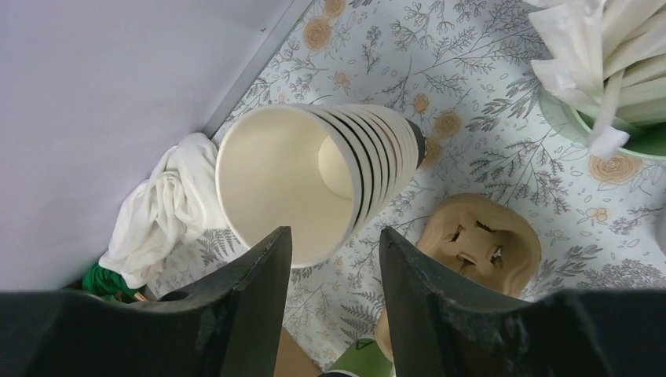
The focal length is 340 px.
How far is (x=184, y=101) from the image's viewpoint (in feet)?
1.565

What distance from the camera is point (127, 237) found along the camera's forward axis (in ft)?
1.920

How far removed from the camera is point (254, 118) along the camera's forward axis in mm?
196

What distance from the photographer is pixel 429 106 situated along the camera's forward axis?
0.389 meters

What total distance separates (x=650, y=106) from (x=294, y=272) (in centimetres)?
44.0

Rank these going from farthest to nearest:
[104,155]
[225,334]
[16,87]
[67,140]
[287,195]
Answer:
[104,155] > [67,140] > [16,87] > [287,195] > [225,334]

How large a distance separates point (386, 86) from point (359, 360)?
33.3cm

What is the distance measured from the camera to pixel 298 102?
1.518 ft

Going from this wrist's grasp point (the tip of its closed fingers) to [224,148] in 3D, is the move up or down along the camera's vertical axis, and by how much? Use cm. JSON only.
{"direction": "up", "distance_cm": 4.5}

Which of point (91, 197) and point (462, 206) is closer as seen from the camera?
point (462, 206)

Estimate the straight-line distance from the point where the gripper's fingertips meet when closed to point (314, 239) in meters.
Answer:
0.053

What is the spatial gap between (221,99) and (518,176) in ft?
1.389

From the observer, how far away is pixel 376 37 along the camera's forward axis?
40.0 centimetres

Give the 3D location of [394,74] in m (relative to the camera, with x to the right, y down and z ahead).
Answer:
(0.069, -0.139, 0.399)

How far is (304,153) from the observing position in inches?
9.65

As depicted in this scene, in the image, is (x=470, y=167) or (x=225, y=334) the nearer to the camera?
(x=225, y=334)

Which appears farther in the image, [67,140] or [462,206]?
[67,140]

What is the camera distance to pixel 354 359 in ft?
1.359

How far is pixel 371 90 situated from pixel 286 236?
32.0cm

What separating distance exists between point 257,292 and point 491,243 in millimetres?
330

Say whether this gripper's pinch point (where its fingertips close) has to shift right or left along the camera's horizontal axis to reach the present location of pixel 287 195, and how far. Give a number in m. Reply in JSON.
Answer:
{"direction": "left", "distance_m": 0.032}

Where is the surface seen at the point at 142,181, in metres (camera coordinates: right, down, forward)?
(-0.330, -0.018, 0.575)

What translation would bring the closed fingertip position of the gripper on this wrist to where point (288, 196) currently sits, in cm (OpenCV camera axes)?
(-3.2, -1.5, 8.4)

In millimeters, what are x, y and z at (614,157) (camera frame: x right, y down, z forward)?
(266, -33, 321)

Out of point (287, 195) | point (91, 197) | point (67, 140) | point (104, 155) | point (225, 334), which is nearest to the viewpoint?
point (225, 334)

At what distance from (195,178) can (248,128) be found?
13.88 inches

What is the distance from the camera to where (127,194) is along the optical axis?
57.8cm
